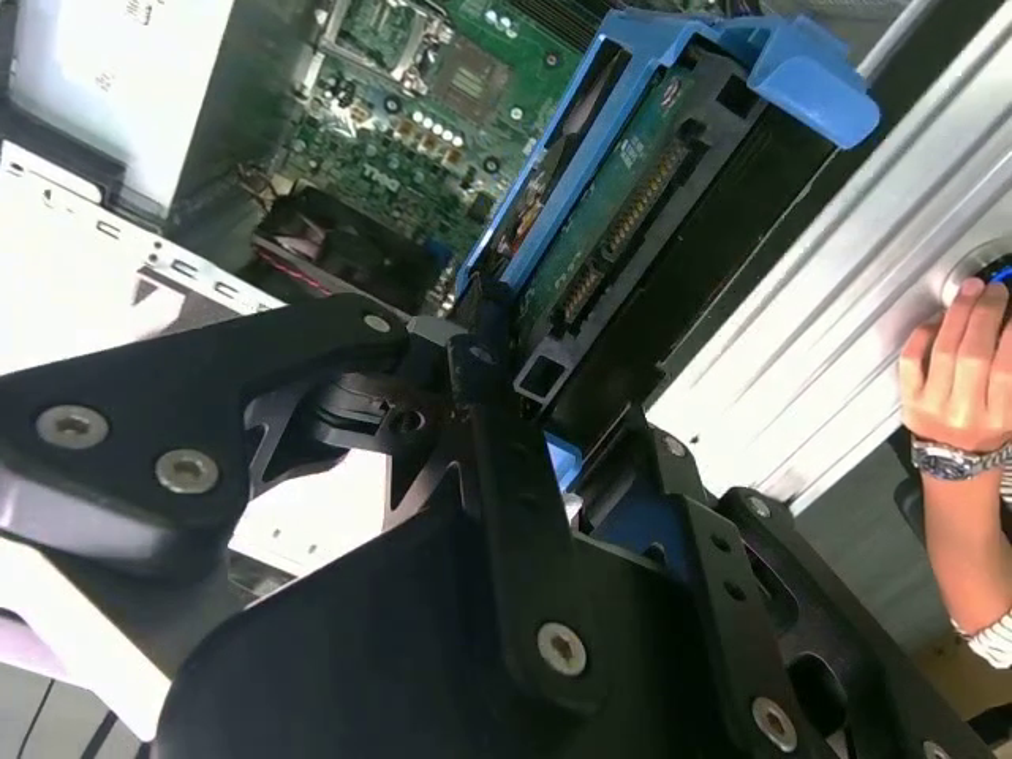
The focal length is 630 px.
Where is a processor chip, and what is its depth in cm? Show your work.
Pixel: (472, 79)
Endpoints: (442, 64), (499, 99)
Span in pixels = √((499 - 442)² + (99 - 64)²) = 67 px
Real span ≈ 4.1 cm
Depth = focal length · real span / span in pixels = 630 · 4.1 / 67 = 38.6 cm
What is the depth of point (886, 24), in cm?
26.9
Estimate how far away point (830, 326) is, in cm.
49.2
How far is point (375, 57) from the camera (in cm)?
39.0
